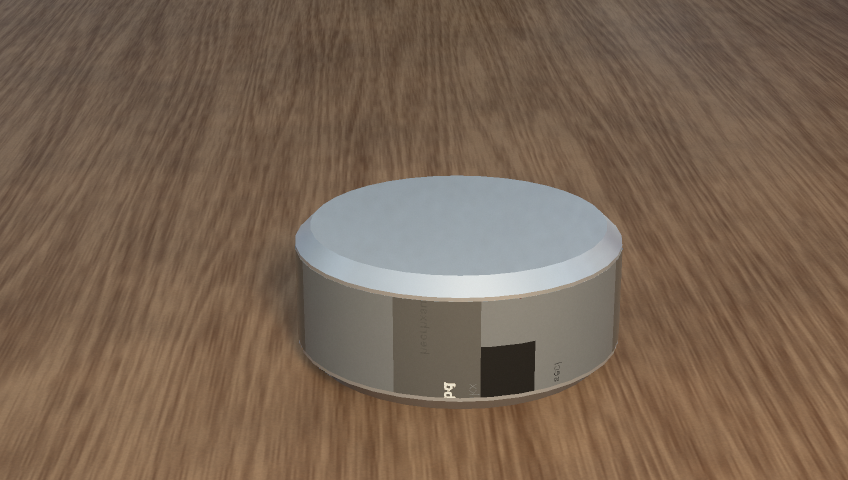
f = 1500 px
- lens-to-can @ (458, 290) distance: 0.35 m
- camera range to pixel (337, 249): 0.37 m
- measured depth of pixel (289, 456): 0.34 m
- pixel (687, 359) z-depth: 0.39 m
